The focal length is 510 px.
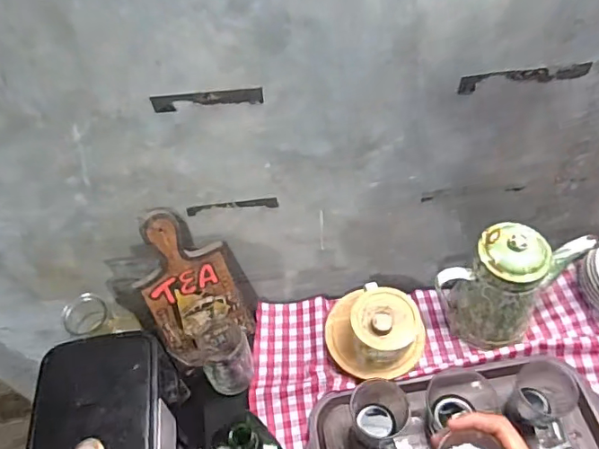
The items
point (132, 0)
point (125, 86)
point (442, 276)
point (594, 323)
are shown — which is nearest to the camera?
point (132, 0)

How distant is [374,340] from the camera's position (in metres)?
0.74

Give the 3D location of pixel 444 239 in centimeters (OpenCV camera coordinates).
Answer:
(23.1, 2.4, 81.2)

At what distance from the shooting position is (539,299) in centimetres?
87.3

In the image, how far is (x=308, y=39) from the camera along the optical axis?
20.26 inches

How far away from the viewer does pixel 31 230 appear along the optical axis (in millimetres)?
713

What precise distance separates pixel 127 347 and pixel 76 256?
0.800 ft

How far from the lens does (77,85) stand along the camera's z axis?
0.53 meters

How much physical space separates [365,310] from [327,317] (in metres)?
0.12

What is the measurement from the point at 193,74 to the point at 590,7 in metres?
0.41

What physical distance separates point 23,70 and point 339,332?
56.8 centimetres

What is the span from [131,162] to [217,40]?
20.4 centimetres

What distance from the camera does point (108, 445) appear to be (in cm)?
52.3

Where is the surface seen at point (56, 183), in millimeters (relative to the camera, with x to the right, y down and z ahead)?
(-307, -52, 644)

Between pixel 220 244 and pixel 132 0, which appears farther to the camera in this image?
pixel 220 244

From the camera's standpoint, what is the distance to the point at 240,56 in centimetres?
52.0

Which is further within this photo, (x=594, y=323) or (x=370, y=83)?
(x=594, y=323)

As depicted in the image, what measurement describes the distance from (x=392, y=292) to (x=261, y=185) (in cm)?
26.3

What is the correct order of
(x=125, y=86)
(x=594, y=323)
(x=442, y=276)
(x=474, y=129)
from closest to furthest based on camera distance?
(x=125, y=86) < (x=474, y=129) < (x=442, y=276) < (x=594, y=323)

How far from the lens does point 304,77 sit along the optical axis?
0.55m

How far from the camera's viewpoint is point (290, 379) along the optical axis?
32.03 inches

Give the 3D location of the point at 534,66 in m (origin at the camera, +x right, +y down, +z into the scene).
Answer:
(0.263, -0.177, 0.570)

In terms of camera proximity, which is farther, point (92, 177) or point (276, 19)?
point (92, 177)
